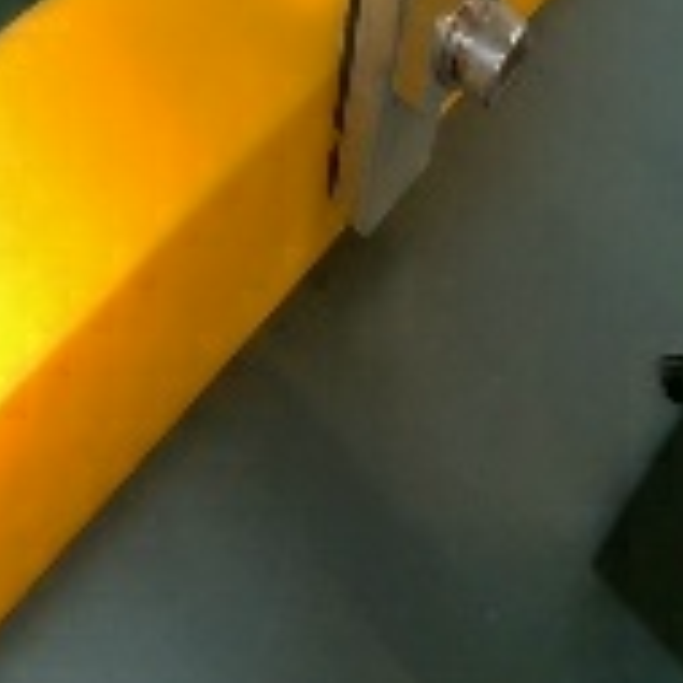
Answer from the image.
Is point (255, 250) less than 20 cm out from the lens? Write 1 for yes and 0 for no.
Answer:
1
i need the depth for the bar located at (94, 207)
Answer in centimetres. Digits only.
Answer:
10.1
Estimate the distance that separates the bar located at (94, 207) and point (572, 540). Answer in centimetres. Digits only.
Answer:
7.9
